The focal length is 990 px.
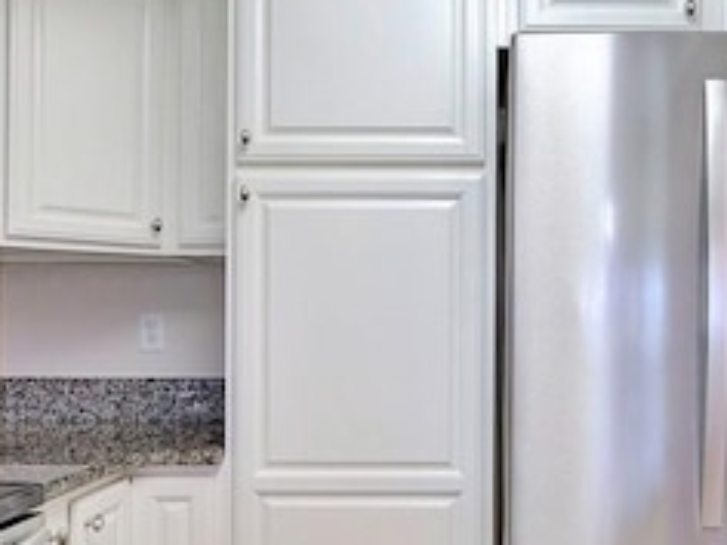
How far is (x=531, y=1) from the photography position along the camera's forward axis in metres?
2.20

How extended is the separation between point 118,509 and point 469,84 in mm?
1180

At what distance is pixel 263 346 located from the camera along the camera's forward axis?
7.30 feet

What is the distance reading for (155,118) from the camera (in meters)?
2.57

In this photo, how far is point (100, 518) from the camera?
204cm

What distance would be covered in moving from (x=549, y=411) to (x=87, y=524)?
0.93m

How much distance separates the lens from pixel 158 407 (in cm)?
283

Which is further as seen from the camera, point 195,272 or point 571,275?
point 195,272

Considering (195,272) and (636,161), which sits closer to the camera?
(636,161)

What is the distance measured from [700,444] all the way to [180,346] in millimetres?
1539

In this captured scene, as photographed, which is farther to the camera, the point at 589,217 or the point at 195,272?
the point at 195,272

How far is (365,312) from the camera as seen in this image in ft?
7.21

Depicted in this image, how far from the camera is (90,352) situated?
2865 millimetres

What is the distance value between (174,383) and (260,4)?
3.64ft

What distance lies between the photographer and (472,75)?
2.20 m

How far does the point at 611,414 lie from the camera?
187cm

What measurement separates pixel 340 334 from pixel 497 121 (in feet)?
1.94

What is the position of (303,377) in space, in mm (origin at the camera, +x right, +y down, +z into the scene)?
(-125, 235, 2210)

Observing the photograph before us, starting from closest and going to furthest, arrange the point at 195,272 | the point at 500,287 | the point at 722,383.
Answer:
1. the point at 722,383
2. the point at 500,287
3. the point at 195,272

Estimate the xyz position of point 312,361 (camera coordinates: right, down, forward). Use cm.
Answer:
(-10, 20, 221)

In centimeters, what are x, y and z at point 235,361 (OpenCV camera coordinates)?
(-27, 20, 223)

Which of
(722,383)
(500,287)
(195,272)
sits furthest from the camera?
(195,272)

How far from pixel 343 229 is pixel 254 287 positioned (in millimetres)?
236
